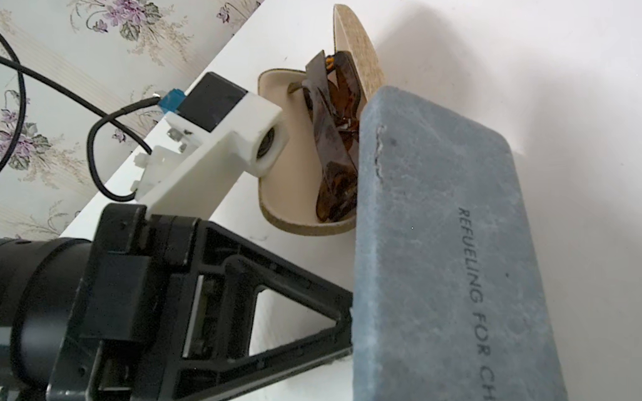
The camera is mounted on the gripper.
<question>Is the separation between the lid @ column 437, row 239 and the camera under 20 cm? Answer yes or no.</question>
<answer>yes</answer>
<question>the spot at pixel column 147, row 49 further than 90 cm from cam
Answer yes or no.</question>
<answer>no</answer>
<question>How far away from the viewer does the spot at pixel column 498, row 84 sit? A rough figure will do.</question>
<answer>That's 22 cm.</answer>
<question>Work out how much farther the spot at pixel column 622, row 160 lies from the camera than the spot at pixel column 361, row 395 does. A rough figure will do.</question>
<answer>by 6 cm</answer>
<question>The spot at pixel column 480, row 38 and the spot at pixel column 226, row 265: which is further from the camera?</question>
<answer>the spot at pixel column 480, row 38</answer>
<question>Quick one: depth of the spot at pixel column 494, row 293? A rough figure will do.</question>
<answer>12 cm from the camera.</answer>
